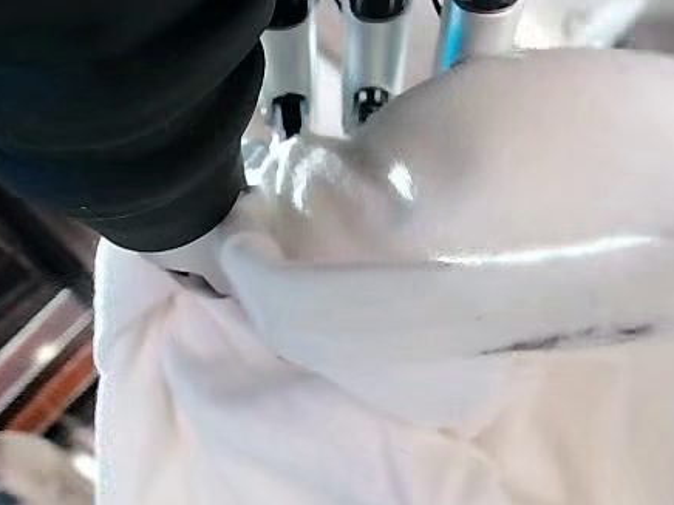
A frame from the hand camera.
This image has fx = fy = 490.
How much distance separates the camera from pixel 90,164?
I'd estimate 6.2 centimeters.
depth of pixel 164,252
Roughly 9.5 centimeters.
For the log: distance between pixel 164,252 and pixel 427,133?
Somewhere around 6.5 centimeters.
Need the farther of pixel 500,33 and pixel 401,275 from the camera.
The more distant is pixel 500,33.
How far away does pixel 580,229 sit from the point where this was shot?
I'd say 10.6 centimeters.
Is pixel 427,133 less than 6 centimeters from the camera?
Nope
Quick one: depth of pixel 461,110?
11.6 centimeters.
